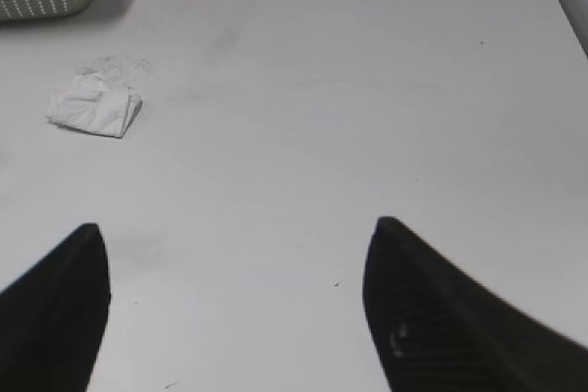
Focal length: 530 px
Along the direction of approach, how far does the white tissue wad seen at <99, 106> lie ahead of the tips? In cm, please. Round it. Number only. 31
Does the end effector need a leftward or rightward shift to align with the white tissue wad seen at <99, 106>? left
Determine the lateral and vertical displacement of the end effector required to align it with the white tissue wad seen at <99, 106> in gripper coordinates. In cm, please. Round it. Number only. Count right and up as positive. -11, -7
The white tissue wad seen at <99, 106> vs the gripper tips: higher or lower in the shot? higher
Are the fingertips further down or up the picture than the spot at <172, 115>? down
